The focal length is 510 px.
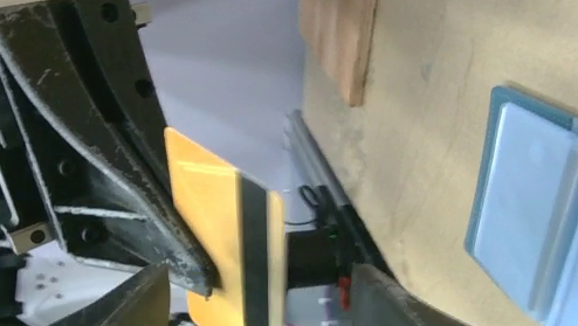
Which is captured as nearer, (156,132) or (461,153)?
(156,132)

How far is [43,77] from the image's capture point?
176 millimetres

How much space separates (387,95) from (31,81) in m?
0.310

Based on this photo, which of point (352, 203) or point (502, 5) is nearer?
point (502, 5)

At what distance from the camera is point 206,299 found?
0.174 m

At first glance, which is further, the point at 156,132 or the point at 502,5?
the point at 502,5

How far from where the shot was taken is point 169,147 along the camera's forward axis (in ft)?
0.527

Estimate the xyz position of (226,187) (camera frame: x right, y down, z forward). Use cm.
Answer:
(-1.8, 0.7, 14.4)

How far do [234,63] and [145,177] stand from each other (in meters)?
0.584

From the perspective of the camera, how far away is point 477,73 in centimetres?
29.9

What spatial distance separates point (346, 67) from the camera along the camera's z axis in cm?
48.9

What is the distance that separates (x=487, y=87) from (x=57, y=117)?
0.226 meters

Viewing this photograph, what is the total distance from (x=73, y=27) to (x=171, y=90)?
560 millimetres

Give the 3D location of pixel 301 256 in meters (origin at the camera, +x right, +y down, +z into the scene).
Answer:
(0.012, 0.098, 0.530)

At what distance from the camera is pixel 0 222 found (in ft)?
1.007

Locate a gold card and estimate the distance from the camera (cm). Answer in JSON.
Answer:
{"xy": [220, 240], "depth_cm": 15.5}

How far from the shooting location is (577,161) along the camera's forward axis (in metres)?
0.218

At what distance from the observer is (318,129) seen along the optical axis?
65.6 cm
